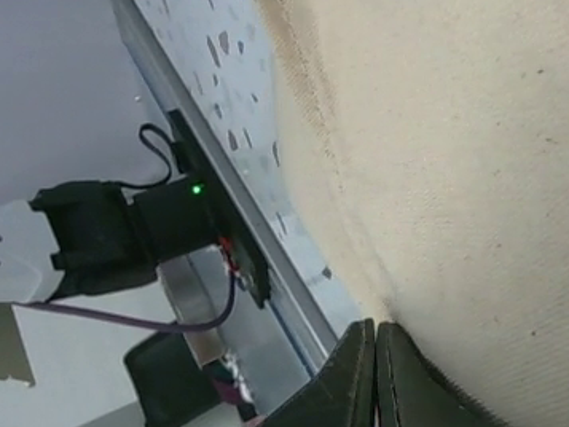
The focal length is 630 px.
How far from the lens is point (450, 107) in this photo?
98 millimetres

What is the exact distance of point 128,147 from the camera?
86.8cm

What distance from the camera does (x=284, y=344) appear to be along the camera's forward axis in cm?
51.0

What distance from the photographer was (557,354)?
0.086 m

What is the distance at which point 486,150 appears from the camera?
92mm

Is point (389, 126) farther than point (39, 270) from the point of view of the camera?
No

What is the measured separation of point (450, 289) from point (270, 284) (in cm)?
39.6

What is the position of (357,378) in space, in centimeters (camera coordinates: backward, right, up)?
(-10.2, 1.2, -2.7)

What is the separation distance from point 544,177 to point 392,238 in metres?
0.048

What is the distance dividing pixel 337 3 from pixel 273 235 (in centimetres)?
33.2

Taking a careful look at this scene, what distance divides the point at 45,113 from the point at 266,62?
53.3 centimetres

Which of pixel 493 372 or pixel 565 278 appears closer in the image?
pixel 565 278

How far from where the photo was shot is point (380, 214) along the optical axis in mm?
130

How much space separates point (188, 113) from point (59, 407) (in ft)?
7.552

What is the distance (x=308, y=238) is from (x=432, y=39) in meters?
0.270

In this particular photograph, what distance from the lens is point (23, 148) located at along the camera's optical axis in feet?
2.628

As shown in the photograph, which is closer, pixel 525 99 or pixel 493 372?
pixel 525 99

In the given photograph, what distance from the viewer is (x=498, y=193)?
0.091m

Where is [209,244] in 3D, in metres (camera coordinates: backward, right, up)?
(-0.554, -0.062, -0.027)

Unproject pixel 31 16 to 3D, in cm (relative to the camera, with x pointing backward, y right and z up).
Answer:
(-69.4, -25.3, 19.8)

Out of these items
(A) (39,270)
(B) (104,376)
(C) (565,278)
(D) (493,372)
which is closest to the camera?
(C) (565,278)

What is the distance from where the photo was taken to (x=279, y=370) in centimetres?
58.3

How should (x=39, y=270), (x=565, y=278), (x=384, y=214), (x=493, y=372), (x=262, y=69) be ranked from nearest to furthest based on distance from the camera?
(x=565, y=278) < (x=493, y=372) < (x=384, y=214) < (x=262, y=69) < (x=39, y=270)
